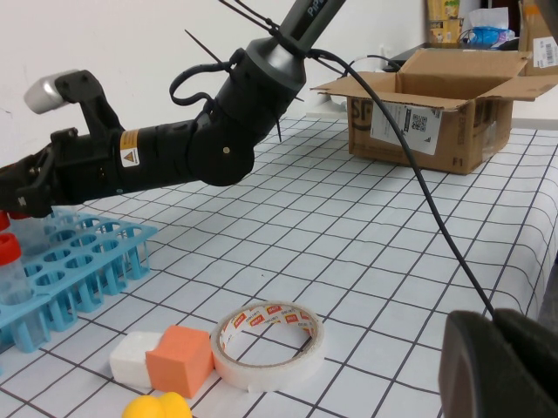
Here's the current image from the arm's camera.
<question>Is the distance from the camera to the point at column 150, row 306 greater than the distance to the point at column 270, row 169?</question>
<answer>no</answer>
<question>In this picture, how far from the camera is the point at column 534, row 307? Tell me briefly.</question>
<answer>Depth: 49.3 cm.</answer>
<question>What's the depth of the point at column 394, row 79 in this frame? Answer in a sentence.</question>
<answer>The point at column 394, row 79 sits about 92.9 cm away.</answer>
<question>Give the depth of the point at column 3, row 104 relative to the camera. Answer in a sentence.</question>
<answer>I'd estimate 69.8 cm.</answer>
